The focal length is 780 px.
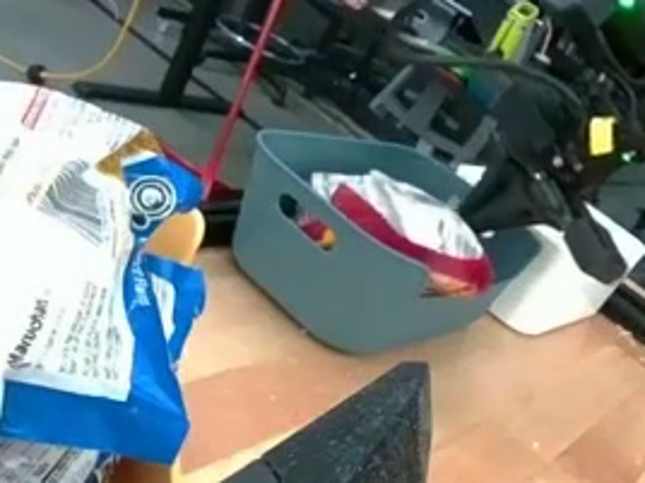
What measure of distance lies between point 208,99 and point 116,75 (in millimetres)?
313

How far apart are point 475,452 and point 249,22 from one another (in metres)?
2.958

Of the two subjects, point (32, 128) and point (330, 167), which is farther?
point (330, 167)

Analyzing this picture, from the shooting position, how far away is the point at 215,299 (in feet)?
1.551

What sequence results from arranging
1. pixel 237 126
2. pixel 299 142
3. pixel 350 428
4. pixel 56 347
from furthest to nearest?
pixel 237 126 > pixel 299 142 > pixel 56 347 > pixel 350 428

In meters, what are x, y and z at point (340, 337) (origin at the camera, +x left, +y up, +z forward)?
(-0.013, -0.057, 0.471)

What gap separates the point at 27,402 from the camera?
0.204 m

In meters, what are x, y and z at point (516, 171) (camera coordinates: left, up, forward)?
(-0.137, 0.050, 0.541)

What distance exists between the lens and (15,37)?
2.858 meters

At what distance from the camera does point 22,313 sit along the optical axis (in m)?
0.209

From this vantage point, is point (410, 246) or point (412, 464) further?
point (410, 246)

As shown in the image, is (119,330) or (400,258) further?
(400,258)

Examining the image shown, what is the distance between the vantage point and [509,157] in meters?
0.540

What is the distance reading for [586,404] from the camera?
54.7cm

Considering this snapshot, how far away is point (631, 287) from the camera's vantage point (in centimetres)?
78.4

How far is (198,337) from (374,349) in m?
0.106

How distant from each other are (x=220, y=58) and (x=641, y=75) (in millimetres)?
3048

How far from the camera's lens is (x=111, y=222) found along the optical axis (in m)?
0.253

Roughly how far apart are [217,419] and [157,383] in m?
0.159

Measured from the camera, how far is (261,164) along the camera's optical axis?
486 millimetres

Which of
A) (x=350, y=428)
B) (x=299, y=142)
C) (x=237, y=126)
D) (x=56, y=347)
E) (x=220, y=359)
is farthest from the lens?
(x=237, y=126)

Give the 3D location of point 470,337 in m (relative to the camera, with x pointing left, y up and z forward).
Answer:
(-0.109, -0.071, 0.565)

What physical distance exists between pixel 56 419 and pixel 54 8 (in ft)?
10.981
